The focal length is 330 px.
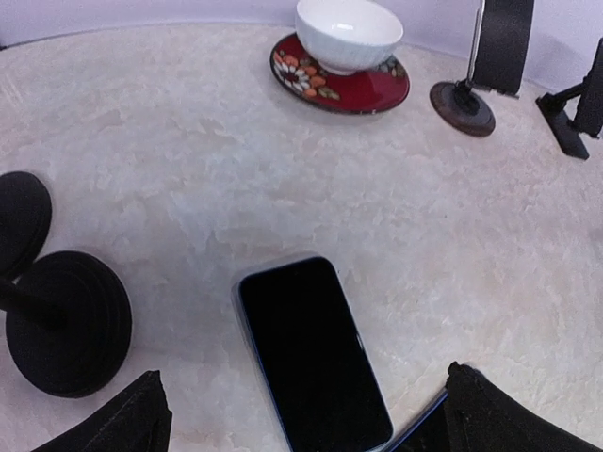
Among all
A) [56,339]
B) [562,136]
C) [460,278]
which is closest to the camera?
[56,339]

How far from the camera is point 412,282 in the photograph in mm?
256

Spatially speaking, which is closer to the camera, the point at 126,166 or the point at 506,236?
the point at 126,166

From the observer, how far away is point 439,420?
199 millimetres

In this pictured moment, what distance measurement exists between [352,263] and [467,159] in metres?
0.189

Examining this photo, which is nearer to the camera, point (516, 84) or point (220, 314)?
point (220, 314)

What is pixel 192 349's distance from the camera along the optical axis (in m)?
0.211

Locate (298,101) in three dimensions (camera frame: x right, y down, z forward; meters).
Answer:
(-0.004, -0.130, 0.330)

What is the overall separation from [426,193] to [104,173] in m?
0.299

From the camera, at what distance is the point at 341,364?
0.213m

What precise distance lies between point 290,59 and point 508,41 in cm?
24.5

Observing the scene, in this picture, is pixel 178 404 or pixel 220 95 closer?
pixel 178 404

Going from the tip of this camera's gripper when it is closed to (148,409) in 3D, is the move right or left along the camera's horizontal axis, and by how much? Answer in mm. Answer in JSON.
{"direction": "left", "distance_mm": 47}

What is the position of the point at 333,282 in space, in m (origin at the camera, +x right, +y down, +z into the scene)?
(0.022, 0.041, 0.238)

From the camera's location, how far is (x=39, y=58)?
0.330 meters

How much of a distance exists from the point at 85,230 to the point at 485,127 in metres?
0.437

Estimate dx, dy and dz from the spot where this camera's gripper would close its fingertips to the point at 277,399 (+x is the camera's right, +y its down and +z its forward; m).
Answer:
(-0.018, 0.063, 0.103)

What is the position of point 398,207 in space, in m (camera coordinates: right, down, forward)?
(0.085, -0.016, 0.287)

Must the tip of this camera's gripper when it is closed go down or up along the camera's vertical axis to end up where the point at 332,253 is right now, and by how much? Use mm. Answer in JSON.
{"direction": "up", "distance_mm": 29}

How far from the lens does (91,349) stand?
0.184m

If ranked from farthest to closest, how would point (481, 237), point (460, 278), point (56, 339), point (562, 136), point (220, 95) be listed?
point (562, 136) → point (220, 95) → point (481, 237) → point (460, 278) → point (56, 339)

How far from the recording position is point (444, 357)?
0.230 m

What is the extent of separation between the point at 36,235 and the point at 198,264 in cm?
14.9

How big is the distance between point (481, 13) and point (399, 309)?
301mm

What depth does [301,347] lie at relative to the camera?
21.5 centimetres

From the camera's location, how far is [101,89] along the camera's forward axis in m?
0.309

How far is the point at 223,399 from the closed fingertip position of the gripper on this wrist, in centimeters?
13.5
